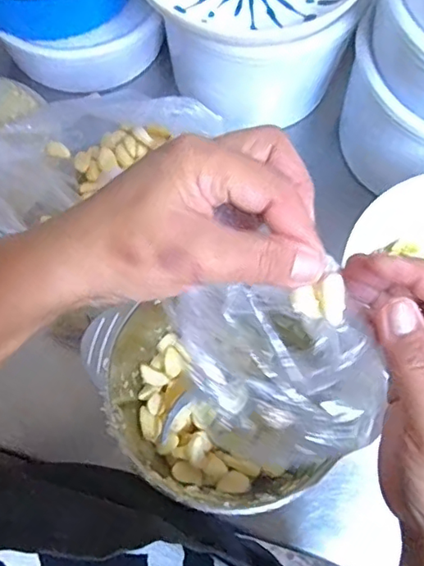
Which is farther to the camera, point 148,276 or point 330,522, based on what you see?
point 330,522

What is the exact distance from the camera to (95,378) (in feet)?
1.311

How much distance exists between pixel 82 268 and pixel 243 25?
35.5 cm

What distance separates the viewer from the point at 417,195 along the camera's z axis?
0.553 meters

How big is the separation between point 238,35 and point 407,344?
363 mm

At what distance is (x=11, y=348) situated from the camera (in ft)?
0.902

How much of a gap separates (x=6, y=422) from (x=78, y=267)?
375 millimetres

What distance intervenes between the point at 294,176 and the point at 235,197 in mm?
41

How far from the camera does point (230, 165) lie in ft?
0.791

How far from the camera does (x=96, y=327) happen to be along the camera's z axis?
41.0 centimetres

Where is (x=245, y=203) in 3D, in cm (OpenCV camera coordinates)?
(1.4, -3.4, 24.2)

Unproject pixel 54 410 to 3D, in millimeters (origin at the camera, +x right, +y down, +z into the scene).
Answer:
(-164, 133, 557)

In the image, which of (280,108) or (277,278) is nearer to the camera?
(277,278)

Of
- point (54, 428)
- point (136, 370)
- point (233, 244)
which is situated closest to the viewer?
point (233, 244)

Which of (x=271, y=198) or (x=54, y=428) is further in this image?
(x=54, y=428)

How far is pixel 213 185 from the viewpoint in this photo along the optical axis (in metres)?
0.239

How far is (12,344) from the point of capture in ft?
0.894

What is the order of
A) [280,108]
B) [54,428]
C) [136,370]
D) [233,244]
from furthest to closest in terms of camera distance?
[280,108] > [54,428] > [136,370] > [233,244]

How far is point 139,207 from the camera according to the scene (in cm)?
23.0

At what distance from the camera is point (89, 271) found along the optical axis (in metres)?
0.236

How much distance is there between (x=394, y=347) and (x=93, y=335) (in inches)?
9.39

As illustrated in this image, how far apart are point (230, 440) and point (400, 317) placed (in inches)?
10.77

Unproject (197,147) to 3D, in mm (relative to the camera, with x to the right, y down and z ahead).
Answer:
(-7, -59, 241)
